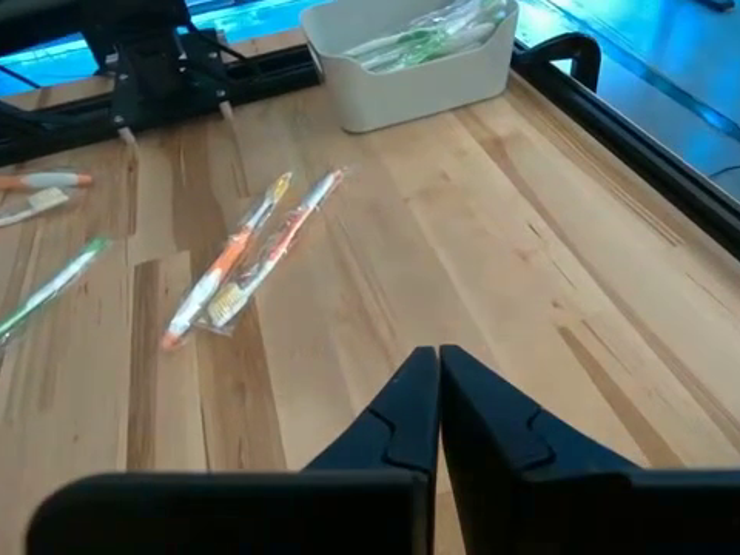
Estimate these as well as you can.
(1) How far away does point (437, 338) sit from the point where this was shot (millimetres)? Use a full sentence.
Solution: In camera coordinates, point (437, 338) has a depth of 316 millimetres.
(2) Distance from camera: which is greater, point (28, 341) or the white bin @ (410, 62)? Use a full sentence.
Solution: Given point (28, 341) and the white bin @ (410, 62), the farther one from the lens is the white bin @ (410, 62).
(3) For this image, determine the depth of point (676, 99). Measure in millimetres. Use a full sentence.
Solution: In this image, the depth of point (676, 99) is roughly 1947 millimetres.
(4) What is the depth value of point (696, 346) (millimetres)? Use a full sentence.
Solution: From where the picture was taken, point (696, 346) is about 285 millimetres away.
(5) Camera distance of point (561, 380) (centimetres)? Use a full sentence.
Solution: The distance between the lens and point (561, 380) is 28.4 centimetres.
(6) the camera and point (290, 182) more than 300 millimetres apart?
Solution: Yes
